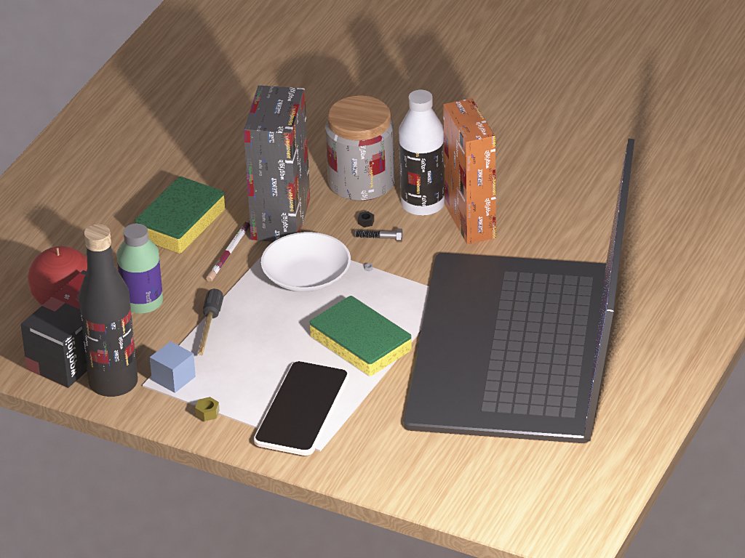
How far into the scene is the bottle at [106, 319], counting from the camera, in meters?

3.64 m

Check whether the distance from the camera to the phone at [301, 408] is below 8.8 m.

yep

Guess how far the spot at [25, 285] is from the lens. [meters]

3.89 m

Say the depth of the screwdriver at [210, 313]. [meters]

3.81 m

